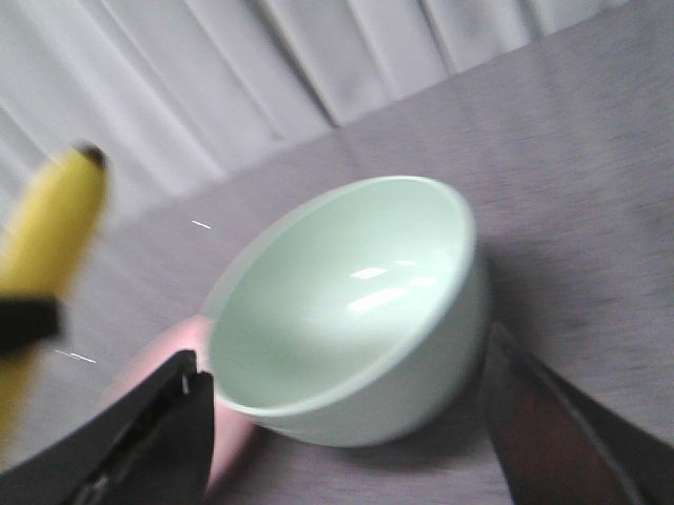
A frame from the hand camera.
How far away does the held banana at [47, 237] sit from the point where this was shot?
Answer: 258 mm, roughly.
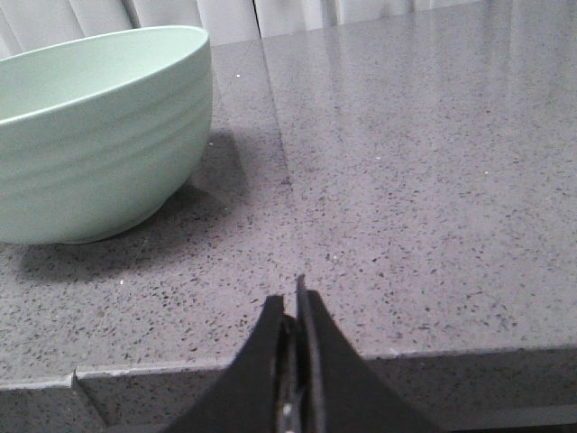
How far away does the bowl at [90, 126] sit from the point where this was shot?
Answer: 202 mm, roughly.
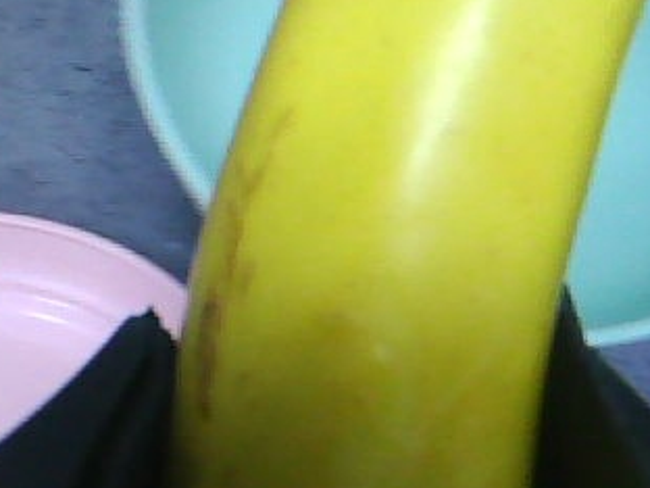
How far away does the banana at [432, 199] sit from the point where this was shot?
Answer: 95 mm, roughly.
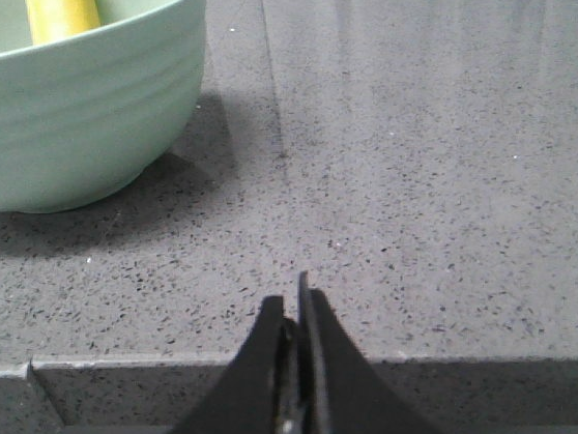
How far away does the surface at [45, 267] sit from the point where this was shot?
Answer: 241 mm, roughly.
